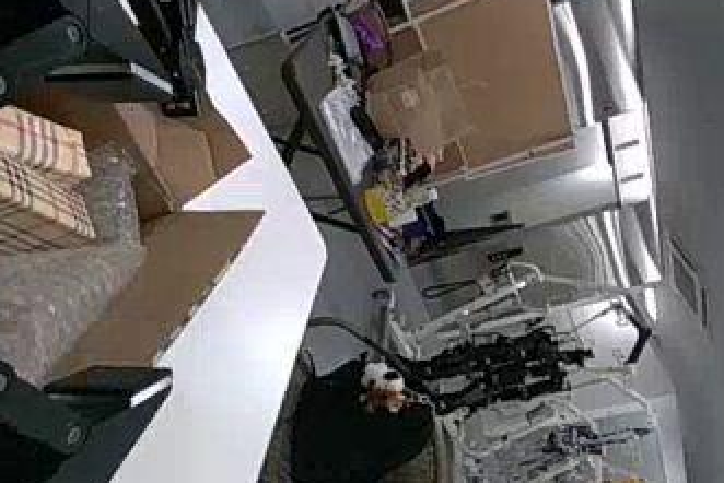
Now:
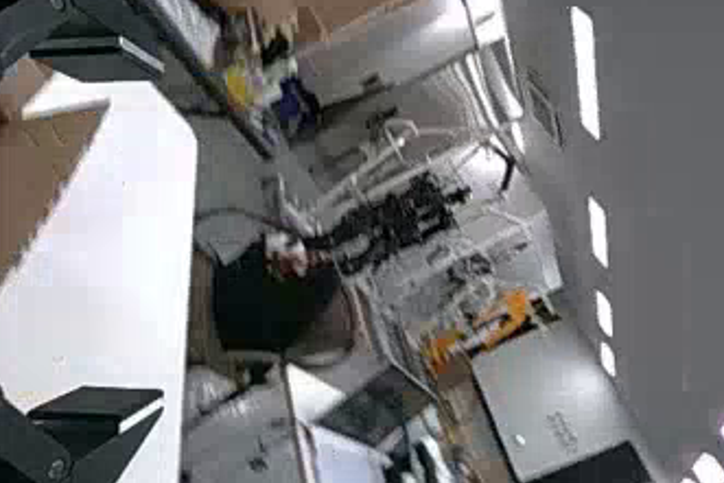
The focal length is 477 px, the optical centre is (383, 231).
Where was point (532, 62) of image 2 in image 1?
[680, 229]
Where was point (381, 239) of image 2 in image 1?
[481, 382]
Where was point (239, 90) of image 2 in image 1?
[377, 211]
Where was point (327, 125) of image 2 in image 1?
[448, 251]
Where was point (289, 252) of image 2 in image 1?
[387, 385]
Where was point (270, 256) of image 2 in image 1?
[365, 384]
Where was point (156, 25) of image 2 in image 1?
[320, 141]
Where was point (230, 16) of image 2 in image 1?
[385, 142]
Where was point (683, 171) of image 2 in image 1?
out of view
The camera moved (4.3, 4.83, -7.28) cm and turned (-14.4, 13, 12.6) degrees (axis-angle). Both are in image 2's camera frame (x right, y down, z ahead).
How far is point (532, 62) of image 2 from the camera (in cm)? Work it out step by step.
Match in image 1: (680, 229)
Lens distortion: small
With the camera's turn undone = (680, 229) rotated by (14.4, -13, -12.6) degrees = (537, 63)
Shift in x = 537 − 532 = 5 px, too small to triangulate
Estimated depth ≈ 516.6 cm
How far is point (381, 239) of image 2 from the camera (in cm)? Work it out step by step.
Match in image 1: (481, 382)
Lens distortion: small
With the camera's turn undone = (481, 382) rotated by (14.4, -13, -12.6) degrees = (386, 244)
Shift in x = 386 − 381 = 5 px, too small to triangulate
Estimated depth ≈ 340.5 cm
